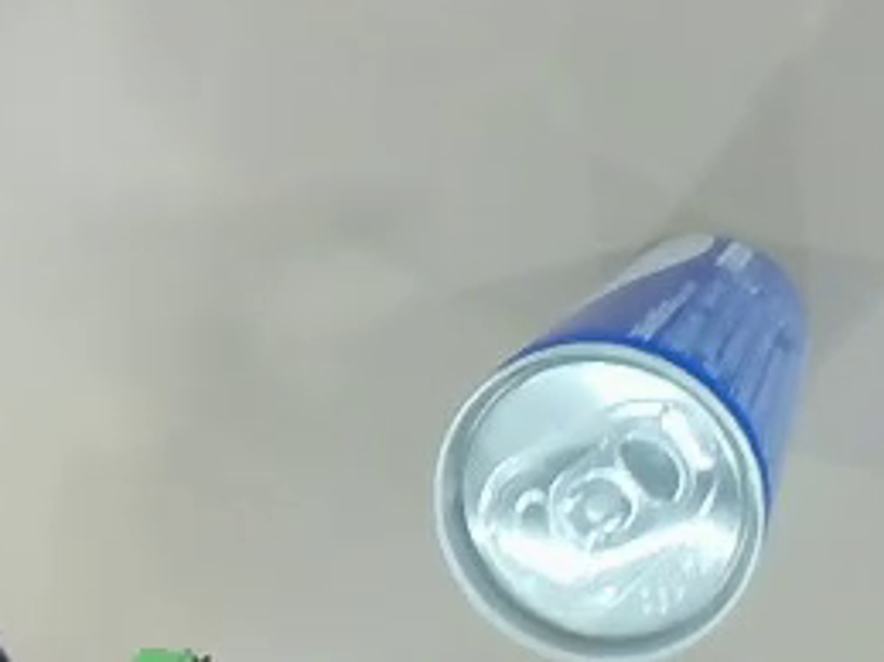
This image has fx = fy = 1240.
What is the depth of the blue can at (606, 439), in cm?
18.2
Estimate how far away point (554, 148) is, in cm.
30.6
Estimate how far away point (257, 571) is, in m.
0.359
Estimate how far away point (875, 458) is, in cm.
30.0
